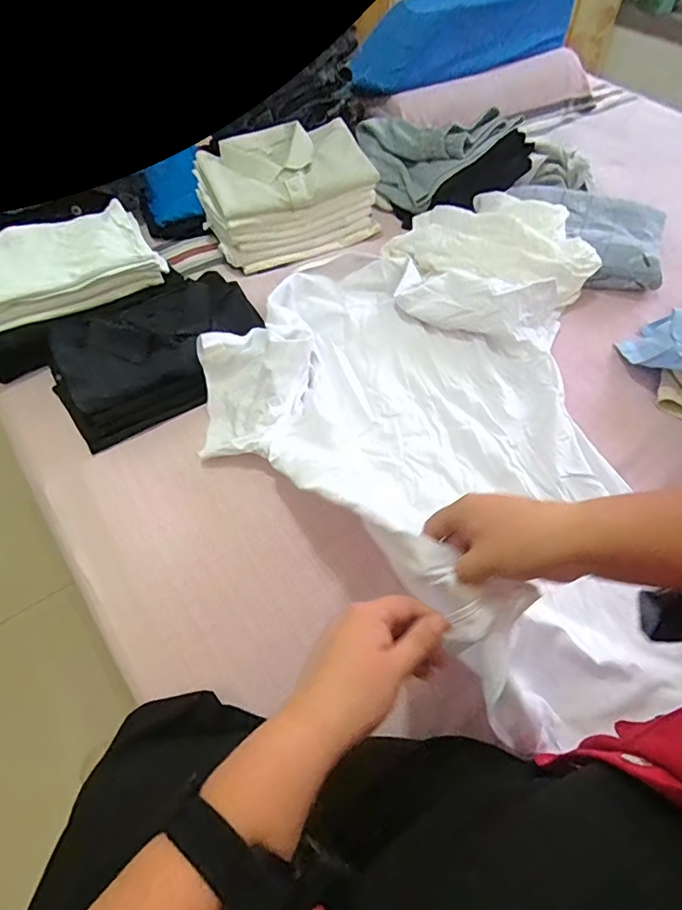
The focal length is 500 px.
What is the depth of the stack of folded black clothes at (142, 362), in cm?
74.7
